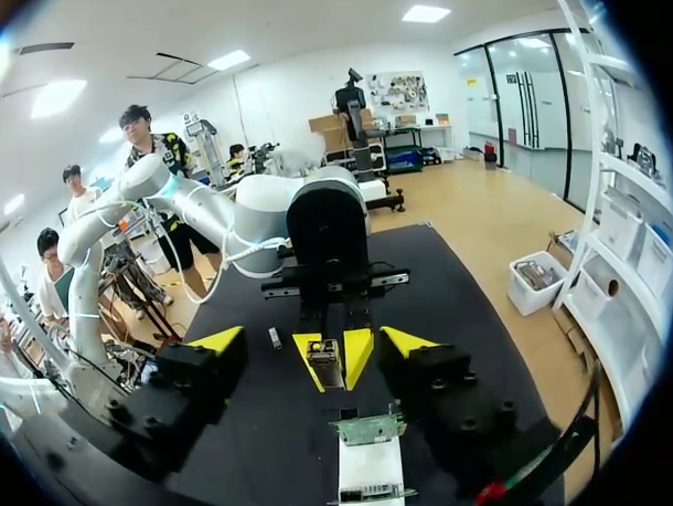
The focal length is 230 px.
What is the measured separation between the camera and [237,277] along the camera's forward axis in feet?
2.06

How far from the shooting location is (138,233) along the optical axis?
3984mm

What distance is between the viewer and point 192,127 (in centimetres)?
301.1

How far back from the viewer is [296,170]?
3737 mm

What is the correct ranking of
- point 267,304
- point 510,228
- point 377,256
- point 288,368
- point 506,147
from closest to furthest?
point 288,368 < point 267,304 < point 377,256 < point 510,228 < point 506,147

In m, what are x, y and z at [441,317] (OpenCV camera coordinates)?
(0.198, 0.120, 0.392)

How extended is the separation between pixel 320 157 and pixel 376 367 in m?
3.73

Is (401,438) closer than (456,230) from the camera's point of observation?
Yes

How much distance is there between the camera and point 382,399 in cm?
29.1

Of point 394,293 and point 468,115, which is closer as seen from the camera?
point 394,293

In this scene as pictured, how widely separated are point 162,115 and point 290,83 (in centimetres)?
248.8

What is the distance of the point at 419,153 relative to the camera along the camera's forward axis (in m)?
3.34

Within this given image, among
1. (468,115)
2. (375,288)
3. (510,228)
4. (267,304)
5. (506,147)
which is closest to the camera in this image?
(375,288)

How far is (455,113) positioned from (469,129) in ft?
1.50

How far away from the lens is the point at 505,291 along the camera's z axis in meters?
1.25

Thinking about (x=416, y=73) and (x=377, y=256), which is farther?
(x=416, y=73)

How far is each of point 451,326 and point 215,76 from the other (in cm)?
438.6

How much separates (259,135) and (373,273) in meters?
3.92

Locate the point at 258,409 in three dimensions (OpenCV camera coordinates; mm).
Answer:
(-120, 254, 298)

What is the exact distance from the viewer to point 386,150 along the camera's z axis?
3347 mm

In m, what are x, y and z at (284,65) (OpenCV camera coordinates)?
(-0.768, -2.960, 2.729)

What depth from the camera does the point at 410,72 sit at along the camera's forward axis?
2904 millimetres

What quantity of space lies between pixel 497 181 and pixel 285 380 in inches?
142.22
